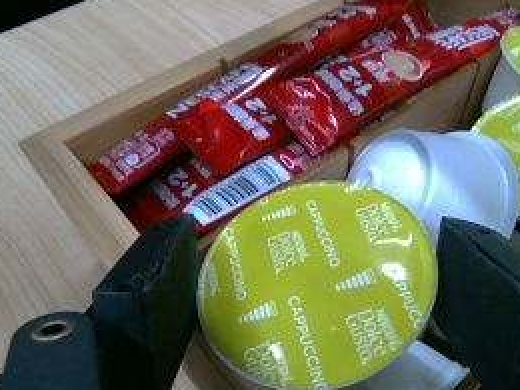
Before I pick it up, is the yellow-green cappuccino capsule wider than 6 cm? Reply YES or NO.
NO
